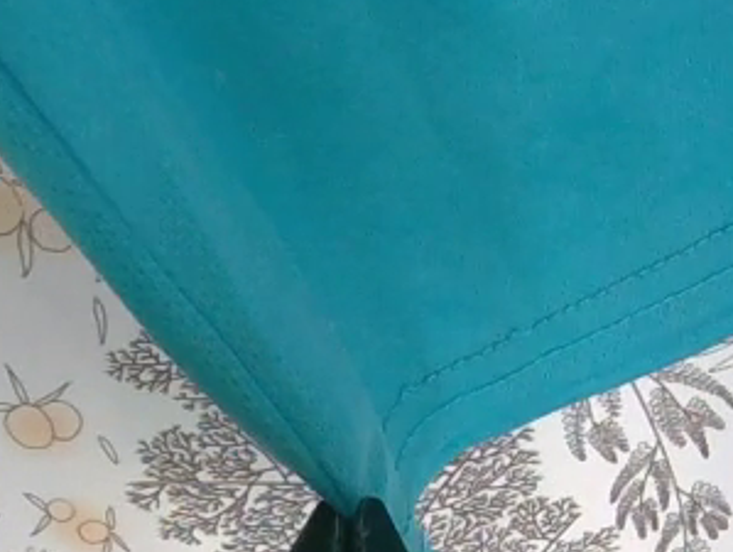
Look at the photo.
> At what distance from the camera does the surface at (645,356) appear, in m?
0.195 metres.
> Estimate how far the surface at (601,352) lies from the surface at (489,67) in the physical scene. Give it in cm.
6.3 centimetres.
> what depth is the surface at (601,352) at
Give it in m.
0.192 metres.
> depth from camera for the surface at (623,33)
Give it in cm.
16.4 centimetres.
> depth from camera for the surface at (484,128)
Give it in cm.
16.8 centimetres.
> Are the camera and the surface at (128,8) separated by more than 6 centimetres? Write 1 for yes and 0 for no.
1
